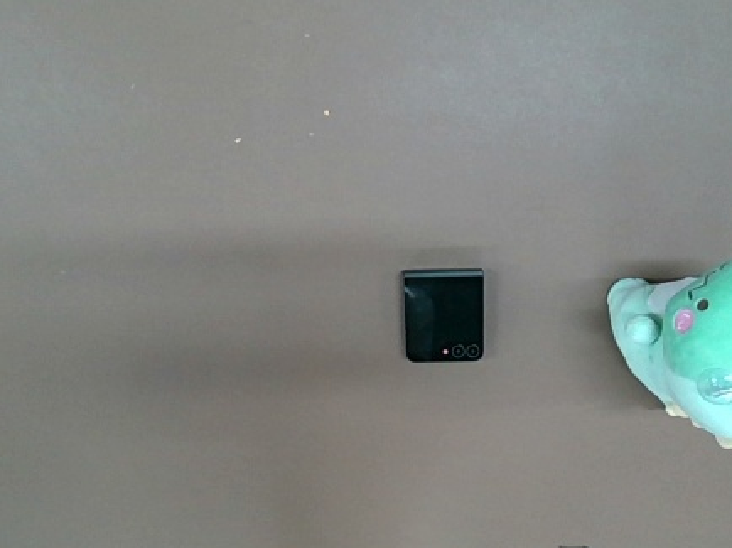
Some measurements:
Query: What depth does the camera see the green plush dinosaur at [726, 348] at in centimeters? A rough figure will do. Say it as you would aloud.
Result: forty centimetres
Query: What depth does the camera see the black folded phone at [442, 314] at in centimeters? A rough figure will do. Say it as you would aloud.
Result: fifty-eight centimetres
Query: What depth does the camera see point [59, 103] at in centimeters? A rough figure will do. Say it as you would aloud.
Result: fifty-nine centimetres
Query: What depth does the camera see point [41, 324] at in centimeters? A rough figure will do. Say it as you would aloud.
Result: sixty-three centimetres
